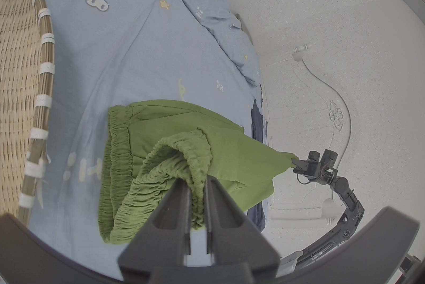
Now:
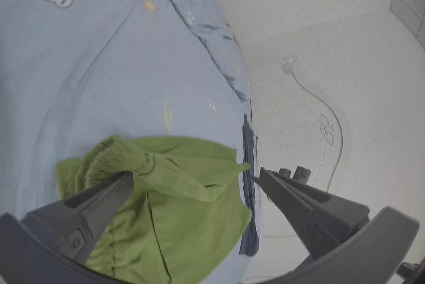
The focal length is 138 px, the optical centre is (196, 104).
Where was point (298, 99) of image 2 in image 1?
[308, 86]
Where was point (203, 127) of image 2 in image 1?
[211, 102]
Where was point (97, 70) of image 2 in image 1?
[132, 54]
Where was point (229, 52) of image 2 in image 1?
[237, 40]
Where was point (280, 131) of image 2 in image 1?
[289, 117]
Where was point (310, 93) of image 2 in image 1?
[319, 79]
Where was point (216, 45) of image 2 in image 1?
[224, 34]
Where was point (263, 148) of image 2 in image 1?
[272, 133]
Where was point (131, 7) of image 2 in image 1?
[150, 7]
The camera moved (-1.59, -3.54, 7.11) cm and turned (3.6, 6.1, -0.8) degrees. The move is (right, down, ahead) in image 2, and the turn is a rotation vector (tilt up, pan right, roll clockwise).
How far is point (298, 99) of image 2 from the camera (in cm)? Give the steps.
In image 1: (308, 86)
Lens distortion: too large to triangulate
Depth by eye ≈ 94.5 cm
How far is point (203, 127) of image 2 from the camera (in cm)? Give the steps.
In image 1: (211, 102)
Lens distortion: small
With the camera's turn undone = (211, 102) rotated by (-3.6, -6.1, 0.8) degrees = (196, 111)
Shift in y = 111 - 127 = -16 px
Pixels from centre = 111 - 104 = 7 px
Depth = (focal length * move down - pixels from centre * move ahead) / shift = (138 * (-3.54) - 7 * 7.11) / (-16) = (-488.52 - 49.77) / (-16) = -538.29 / (-16) = 33.6 cm
